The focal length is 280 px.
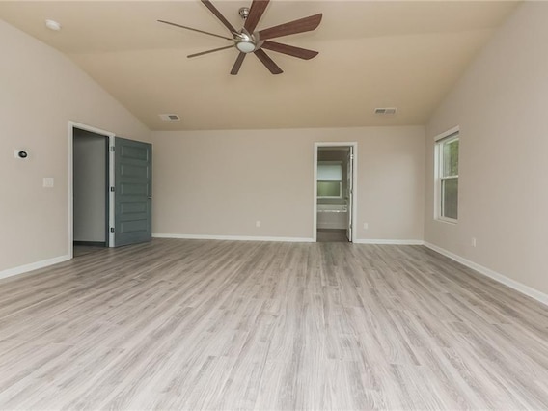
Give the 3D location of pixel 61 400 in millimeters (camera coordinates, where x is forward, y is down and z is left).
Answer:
(1371, 921, 999)

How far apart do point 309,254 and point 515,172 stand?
302 cm

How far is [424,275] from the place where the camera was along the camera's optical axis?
3.46 meters

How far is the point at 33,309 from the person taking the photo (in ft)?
8.19

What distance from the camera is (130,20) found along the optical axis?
3491mm

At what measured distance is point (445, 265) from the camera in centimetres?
392

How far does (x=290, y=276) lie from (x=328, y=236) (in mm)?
3525

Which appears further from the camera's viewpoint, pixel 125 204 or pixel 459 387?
pixel 125 204

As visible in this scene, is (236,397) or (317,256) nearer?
(236,397)

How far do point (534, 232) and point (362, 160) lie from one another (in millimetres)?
3486

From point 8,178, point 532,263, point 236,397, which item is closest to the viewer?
point 236,397

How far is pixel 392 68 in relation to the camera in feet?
13.6

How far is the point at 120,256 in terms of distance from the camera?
4.63 meters

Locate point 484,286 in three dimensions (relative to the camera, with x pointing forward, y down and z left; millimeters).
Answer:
(3019, 893, -2340)

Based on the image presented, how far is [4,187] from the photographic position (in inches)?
137

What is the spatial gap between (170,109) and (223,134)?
120cm

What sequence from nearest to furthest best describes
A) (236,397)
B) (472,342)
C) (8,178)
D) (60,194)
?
(236,397)
(472,342)
(8,178)
(60,194)

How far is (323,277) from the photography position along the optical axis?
11.3 feet

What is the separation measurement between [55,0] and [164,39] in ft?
3.73

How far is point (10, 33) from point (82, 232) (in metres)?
3.38

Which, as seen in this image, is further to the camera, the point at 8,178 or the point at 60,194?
the point at 60,194

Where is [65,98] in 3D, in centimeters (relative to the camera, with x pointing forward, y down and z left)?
(430, -158, 308)

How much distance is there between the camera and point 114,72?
465 cm
